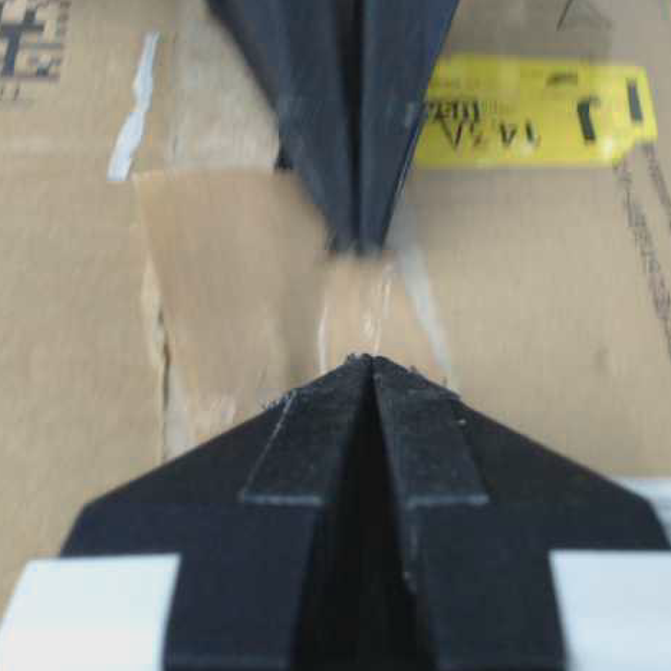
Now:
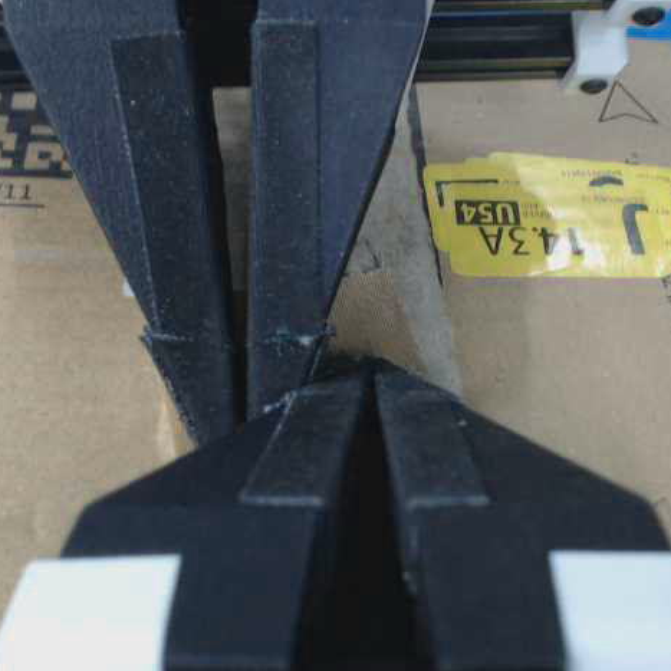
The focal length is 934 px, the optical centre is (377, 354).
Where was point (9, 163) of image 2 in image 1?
[0, 67]
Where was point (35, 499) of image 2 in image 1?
[27, 352]
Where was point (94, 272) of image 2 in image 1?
[80, 159]
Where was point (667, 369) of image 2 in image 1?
[614, 241]
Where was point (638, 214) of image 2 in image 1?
[592, 107]
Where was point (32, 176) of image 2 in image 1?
[21, 78]
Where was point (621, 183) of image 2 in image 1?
[576, 79]
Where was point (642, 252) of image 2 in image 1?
[595, 141]
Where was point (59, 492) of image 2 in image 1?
[49, 345]
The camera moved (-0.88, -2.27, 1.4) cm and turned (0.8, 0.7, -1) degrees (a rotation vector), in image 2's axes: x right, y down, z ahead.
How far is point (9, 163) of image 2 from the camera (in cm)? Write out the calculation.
In image 1: (0, 67)
Lens distortion: small
With the camera's turn undone = (0, 67) rotated by (-0.8, -0.7, 1) degrees = (-7, 73)
Parallax in y = 73 - 163 = -90 px
Pixels from centre = 73 - 354 = -281 px
Depth = (focal length × move down - pixels from centre × move ahead) / parallax = (934 × (-2.27) - (-281) × 1.4) / (-90) = (-2120.18 - (-393.4)) / (-90) = -1726.78 / (-90) = 19.2 cm
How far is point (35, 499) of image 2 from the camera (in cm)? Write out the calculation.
In image 1: (27, 352)
Lens distortion: small
With the camera's turn undone = (27, 352) rotated by (-0.8, -0.7, 1) degrees = (14, 359)
Parallax in y = 359 - 499 = -140 px
Pixels from centre = 359 - 354 = 5 px
Depth = (focal length × move down - pixels from centre × move ahead) / parallax = (934 × (-2.27) - 5 × 1.4) / (-140) = (-2120.18 - 7) / (-140) = -2127.18 / (-140) = 15.2 cm
